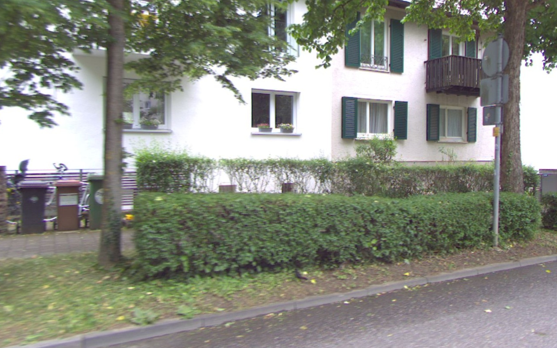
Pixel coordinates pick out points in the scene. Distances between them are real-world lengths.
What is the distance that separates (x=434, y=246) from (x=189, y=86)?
7.77m

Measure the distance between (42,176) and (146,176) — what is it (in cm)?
256

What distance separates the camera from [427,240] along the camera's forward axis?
6.33m

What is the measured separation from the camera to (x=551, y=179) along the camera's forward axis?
51.3 ft

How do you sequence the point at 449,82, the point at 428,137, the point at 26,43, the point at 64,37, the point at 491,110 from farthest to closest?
the point at 428,137
the point at 449,82
the point at 491,110
the point at 26,43
the point at 64,37

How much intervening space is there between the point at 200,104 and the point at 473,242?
25.5ft

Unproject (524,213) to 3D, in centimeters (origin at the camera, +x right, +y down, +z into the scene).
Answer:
(426, 65, 737)

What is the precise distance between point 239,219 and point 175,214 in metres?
0.75

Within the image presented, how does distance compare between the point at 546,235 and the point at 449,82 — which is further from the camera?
the point at 449,82

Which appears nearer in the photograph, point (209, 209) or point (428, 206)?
point (209, 209)

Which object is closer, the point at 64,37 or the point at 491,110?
the point at 64,37

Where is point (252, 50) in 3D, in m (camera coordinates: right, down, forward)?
(-0.36, -1.62, 5.79)

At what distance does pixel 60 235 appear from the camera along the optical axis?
717 centimetres

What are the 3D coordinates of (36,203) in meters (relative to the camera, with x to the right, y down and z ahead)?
(-4.33, 0.49, 7.68)

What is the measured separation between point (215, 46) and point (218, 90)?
7.81m

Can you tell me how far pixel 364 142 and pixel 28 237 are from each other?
10850 mm

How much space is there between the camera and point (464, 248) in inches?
266

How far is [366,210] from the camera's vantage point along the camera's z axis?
18.8ft

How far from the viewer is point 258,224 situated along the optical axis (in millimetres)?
4919

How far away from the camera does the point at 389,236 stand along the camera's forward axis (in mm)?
5928

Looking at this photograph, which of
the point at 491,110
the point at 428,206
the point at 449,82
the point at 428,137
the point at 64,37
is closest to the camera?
the point at 64,37

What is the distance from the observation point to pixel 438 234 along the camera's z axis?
6.34 meters

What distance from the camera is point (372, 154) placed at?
45.0ft
